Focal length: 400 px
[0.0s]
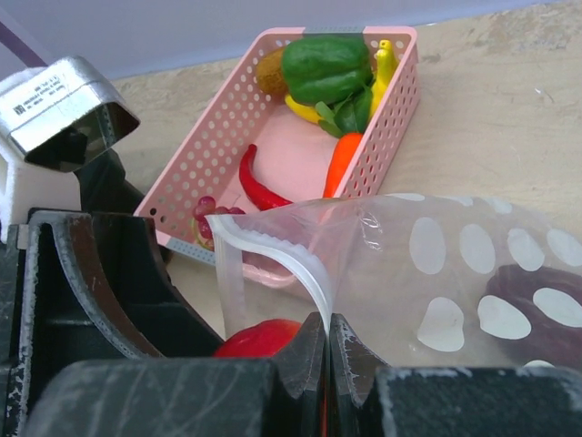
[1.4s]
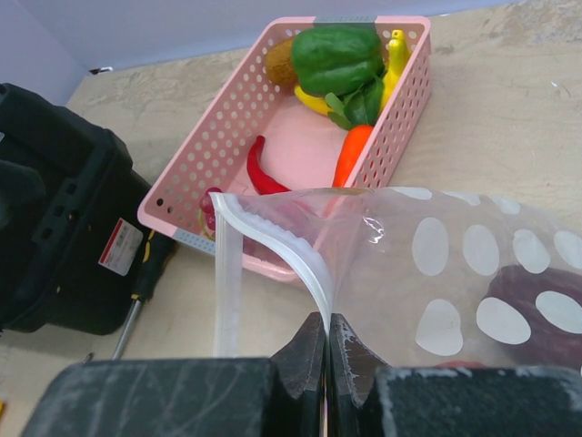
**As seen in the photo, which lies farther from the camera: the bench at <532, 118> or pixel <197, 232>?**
pixel <197, 232>

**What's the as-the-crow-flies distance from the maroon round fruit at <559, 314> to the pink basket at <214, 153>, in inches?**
14.6 inches

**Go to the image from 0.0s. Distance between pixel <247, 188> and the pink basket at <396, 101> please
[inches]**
7.4 inches

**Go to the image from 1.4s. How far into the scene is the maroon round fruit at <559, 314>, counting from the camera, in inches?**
9.2 inches

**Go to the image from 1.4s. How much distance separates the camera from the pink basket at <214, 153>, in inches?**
18.3 inches

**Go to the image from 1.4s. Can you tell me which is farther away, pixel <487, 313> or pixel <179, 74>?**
pixel <179, 74>

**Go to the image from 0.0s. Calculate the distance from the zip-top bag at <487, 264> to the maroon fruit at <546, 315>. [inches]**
2.0 inches

